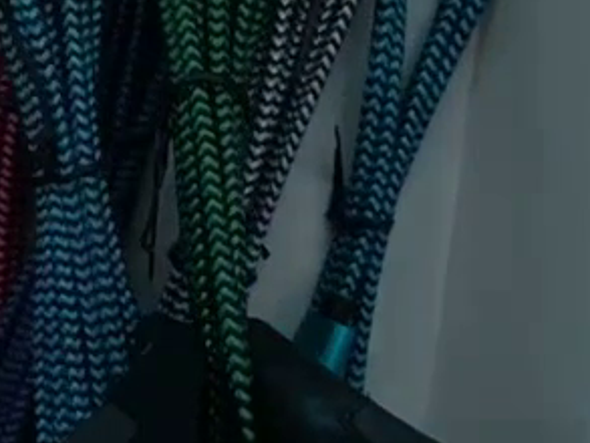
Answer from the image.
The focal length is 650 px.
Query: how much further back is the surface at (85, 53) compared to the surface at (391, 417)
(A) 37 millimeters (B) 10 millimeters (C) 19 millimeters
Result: (A) 37 millimeters
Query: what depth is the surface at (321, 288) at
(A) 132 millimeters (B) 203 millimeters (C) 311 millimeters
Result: (A) 132 millimeters
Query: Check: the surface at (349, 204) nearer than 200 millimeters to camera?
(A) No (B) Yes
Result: (B) Yes
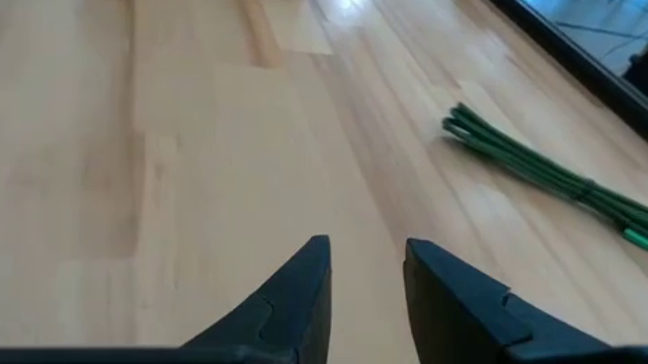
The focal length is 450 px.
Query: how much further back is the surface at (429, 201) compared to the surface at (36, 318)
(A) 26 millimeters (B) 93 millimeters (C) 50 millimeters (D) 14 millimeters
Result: (B) 93 millimeters
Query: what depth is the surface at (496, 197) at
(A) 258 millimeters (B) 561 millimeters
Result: (A) 258 millimeters
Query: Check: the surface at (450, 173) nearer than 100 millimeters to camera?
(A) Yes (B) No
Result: (B) No
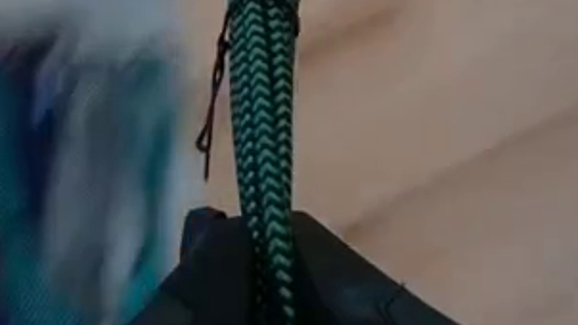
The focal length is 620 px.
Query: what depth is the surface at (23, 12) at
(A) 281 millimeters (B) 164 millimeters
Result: (A) 281 millimeters
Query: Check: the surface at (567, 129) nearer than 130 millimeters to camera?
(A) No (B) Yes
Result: (A) No
